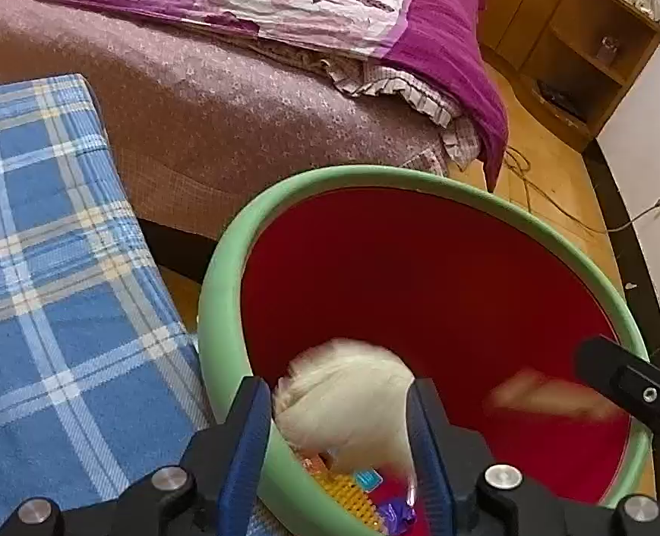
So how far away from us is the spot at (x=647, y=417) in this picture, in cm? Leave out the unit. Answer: 12.6
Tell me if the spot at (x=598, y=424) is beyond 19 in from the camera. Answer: nope
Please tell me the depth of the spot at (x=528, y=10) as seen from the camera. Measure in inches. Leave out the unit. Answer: 85.0
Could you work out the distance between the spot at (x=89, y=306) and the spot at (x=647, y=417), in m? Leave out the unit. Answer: 0.229
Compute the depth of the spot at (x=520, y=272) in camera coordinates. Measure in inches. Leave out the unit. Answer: 11.9
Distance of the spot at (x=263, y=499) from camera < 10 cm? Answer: nope
